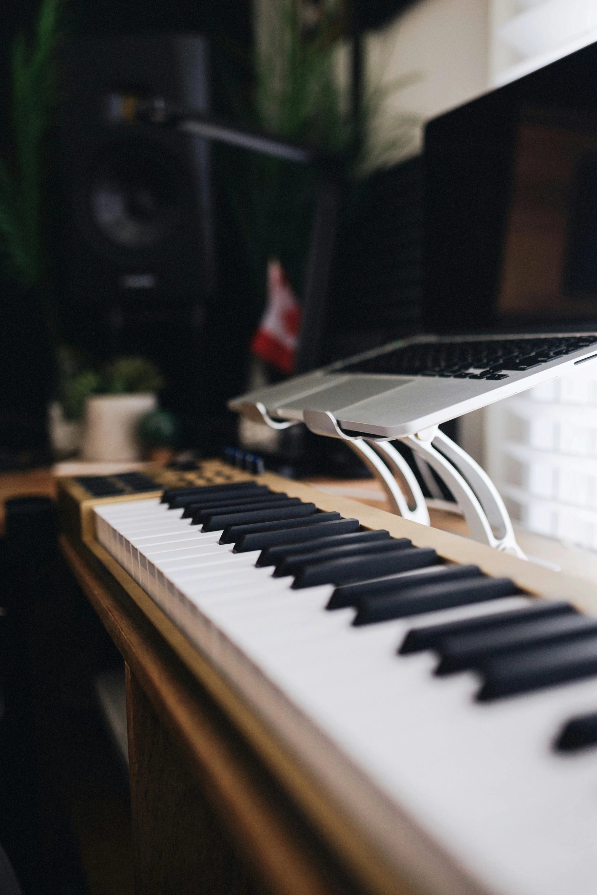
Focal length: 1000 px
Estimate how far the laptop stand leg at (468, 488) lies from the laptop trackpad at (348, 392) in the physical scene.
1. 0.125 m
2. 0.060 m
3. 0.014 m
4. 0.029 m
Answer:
1
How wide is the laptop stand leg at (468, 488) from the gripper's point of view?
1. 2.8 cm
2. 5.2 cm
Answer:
1
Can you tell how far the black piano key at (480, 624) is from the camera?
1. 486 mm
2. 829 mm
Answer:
1
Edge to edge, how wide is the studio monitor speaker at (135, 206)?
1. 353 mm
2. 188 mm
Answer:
2
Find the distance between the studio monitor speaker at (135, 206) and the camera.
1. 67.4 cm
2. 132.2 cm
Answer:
2
